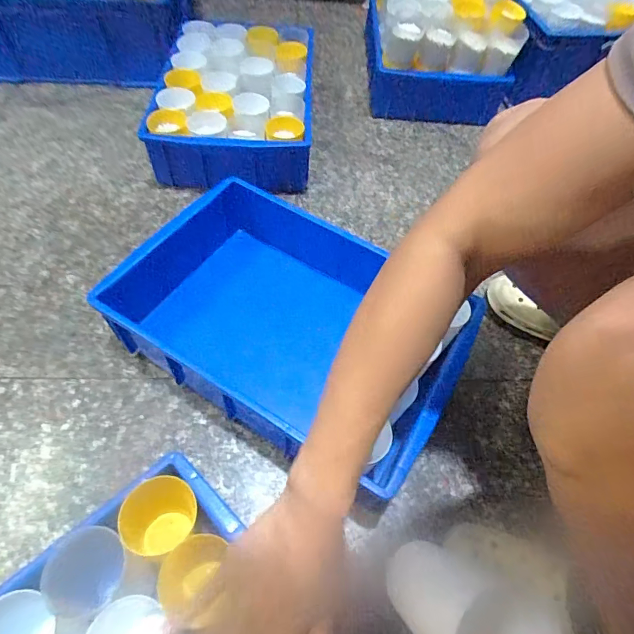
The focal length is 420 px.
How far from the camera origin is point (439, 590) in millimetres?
299

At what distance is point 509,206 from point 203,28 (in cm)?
81.4

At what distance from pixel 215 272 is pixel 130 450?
26.9cm

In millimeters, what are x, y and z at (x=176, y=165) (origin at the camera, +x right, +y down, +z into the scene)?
(-233, -252, 693)

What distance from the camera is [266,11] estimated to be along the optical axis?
3.769ft

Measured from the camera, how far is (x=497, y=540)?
0.428 m

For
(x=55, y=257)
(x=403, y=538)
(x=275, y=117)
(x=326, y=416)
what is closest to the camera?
(x=326, y=416)

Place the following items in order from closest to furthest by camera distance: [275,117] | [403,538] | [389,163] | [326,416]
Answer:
[326,416] < [403,538] < [275,117] < [389,163]

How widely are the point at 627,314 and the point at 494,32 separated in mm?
809

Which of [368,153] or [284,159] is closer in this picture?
[284,159]

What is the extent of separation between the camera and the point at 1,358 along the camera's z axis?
54.5cm

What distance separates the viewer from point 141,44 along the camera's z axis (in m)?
0.785

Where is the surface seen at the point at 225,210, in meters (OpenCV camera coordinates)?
(-0.132, -0.153, 0.602)

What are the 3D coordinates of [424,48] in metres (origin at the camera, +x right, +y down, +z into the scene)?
(0.197, -0.493, 0.762)

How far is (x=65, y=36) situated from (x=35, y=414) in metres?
0.701

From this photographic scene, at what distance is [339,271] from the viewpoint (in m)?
0.636

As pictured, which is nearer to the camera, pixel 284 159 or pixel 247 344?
pixel 247 344

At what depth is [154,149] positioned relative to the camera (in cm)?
66.8

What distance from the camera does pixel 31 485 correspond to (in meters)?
0.467

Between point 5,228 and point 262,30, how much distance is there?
61.1 cm

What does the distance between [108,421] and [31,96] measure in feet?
2.340

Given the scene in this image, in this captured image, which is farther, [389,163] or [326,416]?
[389,163]

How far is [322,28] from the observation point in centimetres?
107.2
